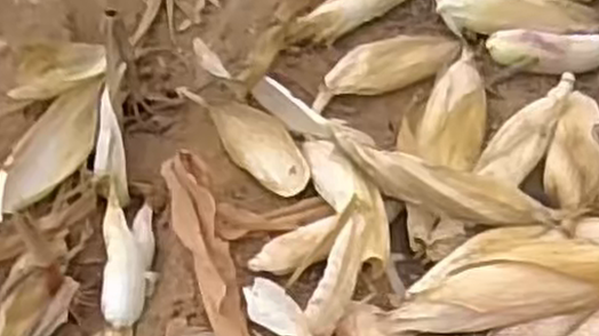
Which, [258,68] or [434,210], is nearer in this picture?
[434,210]

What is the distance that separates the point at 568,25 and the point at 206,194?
23.68 inches

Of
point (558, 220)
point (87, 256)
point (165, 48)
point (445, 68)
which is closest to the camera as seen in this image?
point (558, 220)

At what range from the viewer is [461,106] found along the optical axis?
3.713ft

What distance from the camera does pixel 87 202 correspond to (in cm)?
112.5

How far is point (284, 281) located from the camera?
40.33 inches

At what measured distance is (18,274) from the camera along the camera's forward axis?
101.0cm

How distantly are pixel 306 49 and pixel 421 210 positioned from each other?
1.178 feet

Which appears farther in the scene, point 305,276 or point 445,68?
point 445,68

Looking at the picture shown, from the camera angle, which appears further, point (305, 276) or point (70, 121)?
point (70, 121)

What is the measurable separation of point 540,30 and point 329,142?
36.1 centimetres

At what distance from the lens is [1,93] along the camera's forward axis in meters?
1.156

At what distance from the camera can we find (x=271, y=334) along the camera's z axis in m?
0.956

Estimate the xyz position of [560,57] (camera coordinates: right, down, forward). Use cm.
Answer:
(36.5, -15.4, 120.1)

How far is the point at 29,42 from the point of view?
1.303 metres

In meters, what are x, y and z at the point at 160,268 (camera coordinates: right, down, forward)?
(-0.176, 0.127, 1.100)

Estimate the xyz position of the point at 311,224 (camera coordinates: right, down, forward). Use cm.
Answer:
(1.5, 7.0, 106.5)

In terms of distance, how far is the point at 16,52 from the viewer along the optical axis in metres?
1.252

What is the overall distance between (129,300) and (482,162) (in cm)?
46.6

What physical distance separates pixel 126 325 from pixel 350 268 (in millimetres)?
286

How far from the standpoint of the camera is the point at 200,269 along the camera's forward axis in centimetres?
100.0

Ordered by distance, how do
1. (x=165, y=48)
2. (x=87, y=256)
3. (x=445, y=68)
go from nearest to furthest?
(x=87, y=256) → (x=445, y=68) → (x=165, y=48)

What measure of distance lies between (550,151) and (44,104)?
2.259 ft
